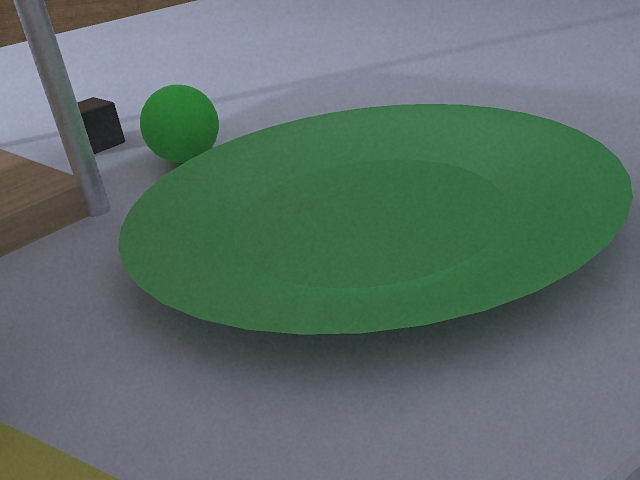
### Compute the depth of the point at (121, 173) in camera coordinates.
Roughly 34.9 cm

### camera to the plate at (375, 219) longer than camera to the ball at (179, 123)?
No

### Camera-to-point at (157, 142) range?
Roughly 32.9 cm

